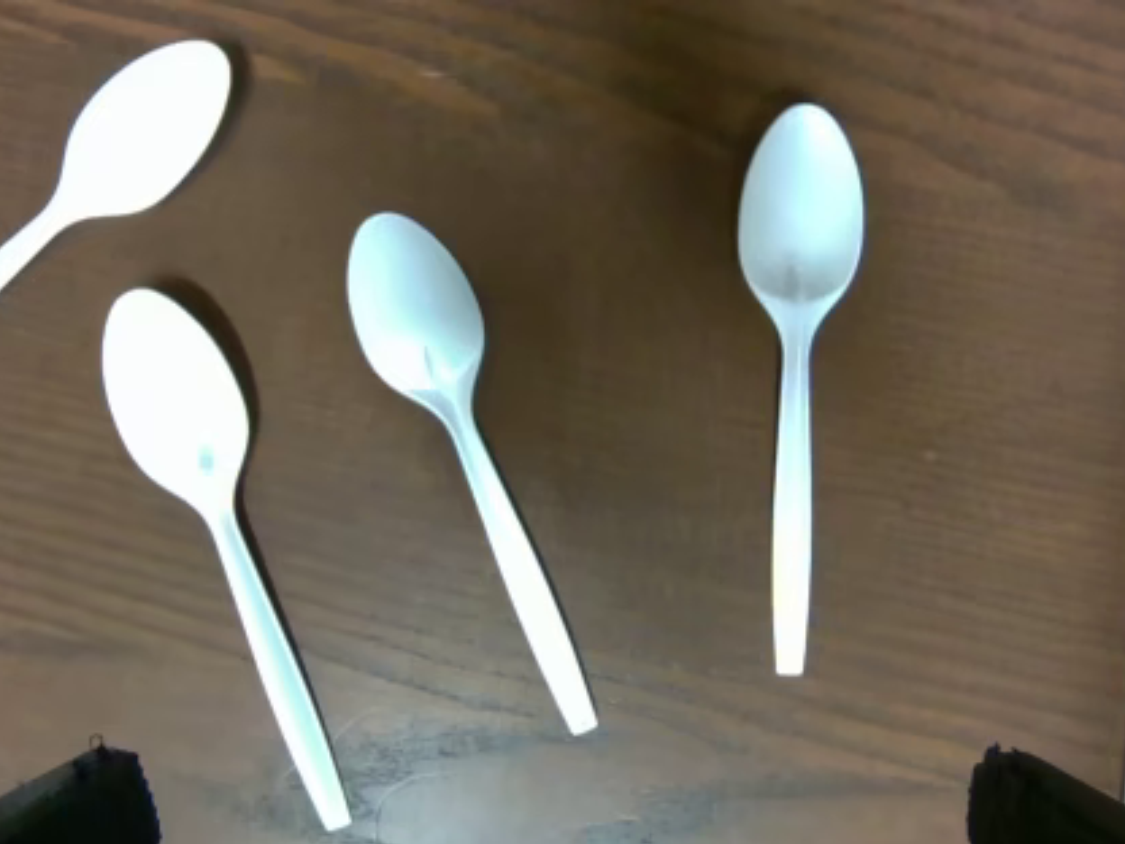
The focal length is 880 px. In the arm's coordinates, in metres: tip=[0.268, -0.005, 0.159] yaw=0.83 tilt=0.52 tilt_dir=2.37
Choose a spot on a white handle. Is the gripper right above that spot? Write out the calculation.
White handle: at (269, 647)
Spot straight below the gripper: (534, 636)
Offset right in the image ≈ -0.079 m
Offset up in the image ≈ -0.005 m
Image right, in the arm's axes = (cos(yaw), sin(yaw)) = (cos(0.83), sin(0.83)) = (0.675, 0.738)
Image up, in the arm's axes = (-sin(yaw), cos(yaw)) = (-0.738, 0.675)
Move = offset right × image right + offset up × image up = -0.079 × (0.675, 0.738) + (-0.005) × (-0.738, 0.675) = (-0.050, -0.062) m
New position = tip + move = (0.268, -0.005) + (-0.050, -0.062) = (0.218, -0.067) m
Distance to move = √((-0.050)² + (-0.062)²) = 0.080 m
Lined up (within 0.02 m)? 0.080 ≥ 0.02, so no
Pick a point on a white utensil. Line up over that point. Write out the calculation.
White utensil: at (155, 109)
Spot straight below the gripper: (534, 636)
Offset right in the image ≈ -0.116 m
Offset up in the image ≈ 0.155 m
Image right, in the arm's axes = (cos(yaw), sin(yaw)) = (cos(0.83), sin(0.83)) = (0.675, 0.738)
Image up, in the arm's axes = (-sin(yaw), cos(yaw)) = (-0.738, 0.675)
Move = offset right × image right + offset up × image up = -0.116 × (0.675, 0.738) + 0.155 × (-0.738, 0.675) = (-0.193, 0.019) m
New position = tip + move = (0.268, -0.005) + (-0.193, 0.019) = (0.075, 0.014) m
Distance to move = √((-0.193)² + 0.019²) = 0.194 m
Lined up already (within 0.02 m)? 0.194 ≥ 0.02, so no
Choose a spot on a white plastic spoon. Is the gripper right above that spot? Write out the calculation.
White plastic spoon: at (799, 233)
Spot straight below the gripper: (534, 636)
Offset right in the image ≈ 0.077 m
Offset up in the image ≈ 0.120 m
Image right, in the arm's axes = (cos(yaw), sin(yaw)) = (cos(0.83), sin(0.83)) = (0.675, 0.738)
Image up, in the arm's axes = (-sin(yaw), cos(yaw)) = (-0.738, 0.675)
Move = offset right × image right + offset up × image up = 0.077 × (0.675, 0.738) + 0.120 × (-0.738, 0.675) = (-0.037, 0.138) m
New position = tip + move = (0.268, -0.005) + (-0.037, 0.138) = (0.231, 0.133) m
Distance to move = √((-0.037)² + 0.138²) = 0.143 m
Lined up (within 0.02 m)? 0.143 ≥ 0.02, so no
